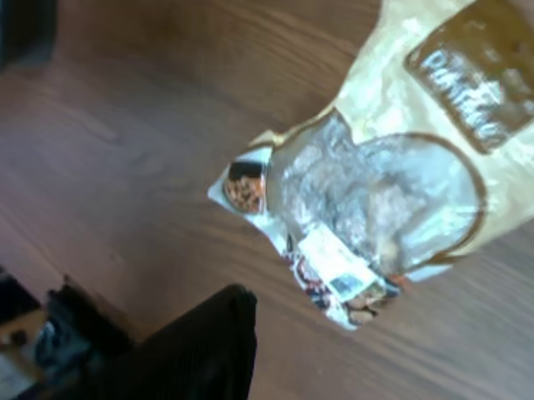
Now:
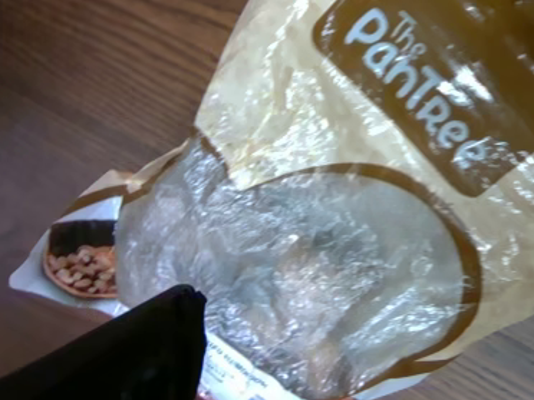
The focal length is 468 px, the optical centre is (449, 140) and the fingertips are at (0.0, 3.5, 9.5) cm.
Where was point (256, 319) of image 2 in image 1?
[355, 221]
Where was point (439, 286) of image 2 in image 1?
[463, 207]
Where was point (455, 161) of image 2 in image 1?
[477, 134]
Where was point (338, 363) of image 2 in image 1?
[398, 253]
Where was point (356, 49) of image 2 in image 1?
[428, 71]
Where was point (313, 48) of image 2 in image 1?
[404, 68]
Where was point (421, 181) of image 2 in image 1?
[457, 145]
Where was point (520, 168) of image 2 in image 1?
[512, 140]
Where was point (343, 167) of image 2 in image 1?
[415, 134]
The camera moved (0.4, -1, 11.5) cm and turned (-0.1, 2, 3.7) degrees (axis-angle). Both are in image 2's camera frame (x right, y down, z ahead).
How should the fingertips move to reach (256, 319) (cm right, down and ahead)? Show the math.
Match in image 1: (355, 221)
Lens distortion: small
Corrected for the turn = (355, 221) rotated by (0.1, -2, -3.7) degrees = (343, 227)
Shift in y = 227 - 319 = -92 px
Pixels from centre = 227 - 140 = 87 px
Depth = (focal length × move down - pixels from centre × move ahead) / shift = (468 × (-1) - 87 × 11.5) / (-92) = (-468 - 1000.5) / (-92) = -1468.5 / (-92) = 16.0 cm
Right of the camera = (x - centre x) × depth / focal length = (256 - 449) × 16.0 / 468 = -6.6 cm
Down from the camera = (y - centre y) × depth / focal length = (319 - 140) × 16.0 / 468 = 6.1 cm
Offset = (right, down, depth) - fingertips = (-6.6, 6.1, 16.0) - (0.0, 3.5, 9.5) = (-6.6, 2.6, 6.5) cm
Would closing now pinch that exact spot? no
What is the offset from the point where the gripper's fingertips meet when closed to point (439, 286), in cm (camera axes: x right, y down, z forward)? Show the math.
Match in image 1: (463, 207)
Lens distortion: small
Corrected for the turn = (463, 207) rotated by (0.1, -2, -3.7) degrees = (451, 206)
Shift in y = 206 - 286 = -80 px
Pixels from centre = 206 - 140 = 66 px
Depth = (focal length × move down - pixels from centre × move ahead) / shift = (468 × (-1) - 66 × 11.5) / (-80) = (-468 - 759) / (-80) = -1227 / (-80) = 15.3 cm
Right of the camera = (x - centre x) × depth / focal length = (439 - 449) × 15.3 / 468 = -0.3 cm
Down from the camera = (y - centre y) × depth / focal length = (286 - 140) × 15.3 / 468 = 4.8 cm
Offset = (right, down, depth) - fingertips = (-0.3, 4.8, 15.3) - (0.0, 3.5, 9.5) = (-0.3, 1.3, 5.8) cm
Would closing now pinch that exact spot? no
